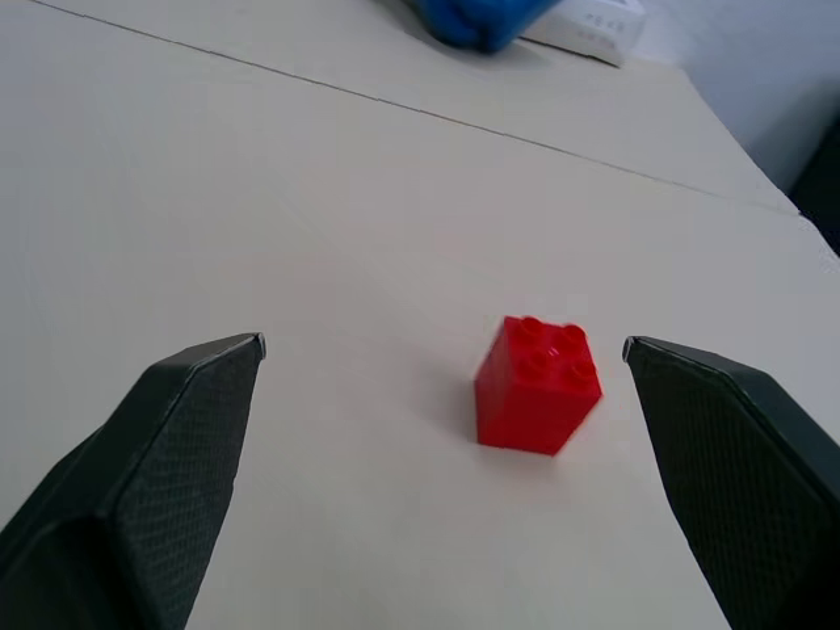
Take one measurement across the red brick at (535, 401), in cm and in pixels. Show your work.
Real size ≈ 4.6 cm
Edges: (528, 451), (548, 323)
Size in pixels = √((548 − 528)² + (451 − 323)²) = 130 px
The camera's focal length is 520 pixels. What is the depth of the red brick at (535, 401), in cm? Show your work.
Depth = focal length × real size / size in pixels = 520 × 4.6 / 130 = 18.4 cm
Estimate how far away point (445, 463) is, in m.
0.176
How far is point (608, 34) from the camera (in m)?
0.610
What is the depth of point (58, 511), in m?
0.054
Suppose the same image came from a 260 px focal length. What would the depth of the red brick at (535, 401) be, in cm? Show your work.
Depth = focal length × real size / size in pixels = 260 × 4.6 / 130 = 9.2 cm
